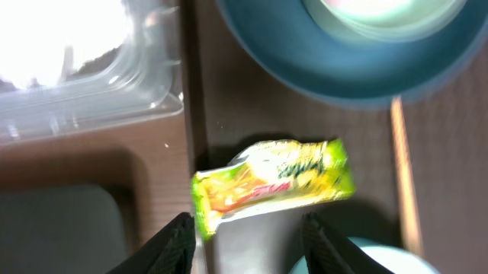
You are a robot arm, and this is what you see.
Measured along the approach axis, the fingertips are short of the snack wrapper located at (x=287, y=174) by 10cm.
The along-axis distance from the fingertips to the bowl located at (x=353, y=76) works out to 13cm.
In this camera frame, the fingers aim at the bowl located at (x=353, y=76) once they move up.
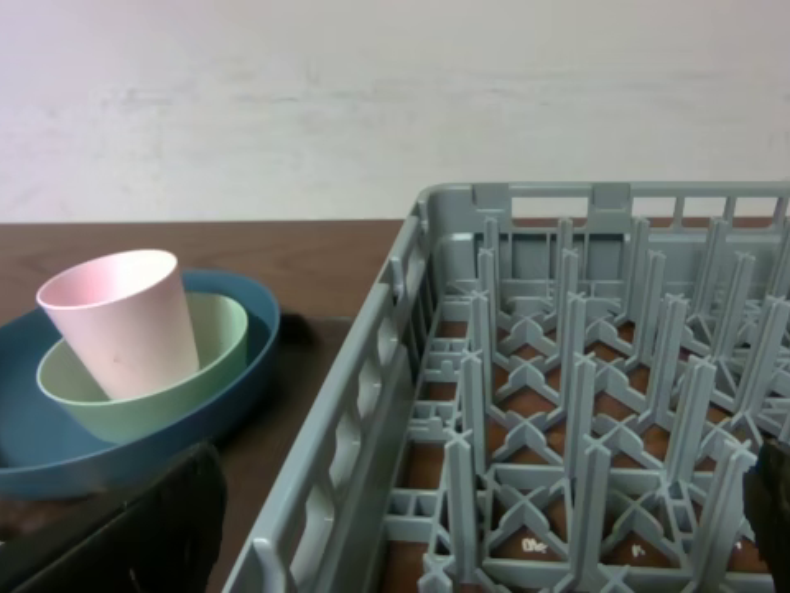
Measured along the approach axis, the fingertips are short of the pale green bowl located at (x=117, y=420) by 16cm.
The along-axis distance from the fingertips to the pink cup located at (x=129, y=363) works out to 20cm.
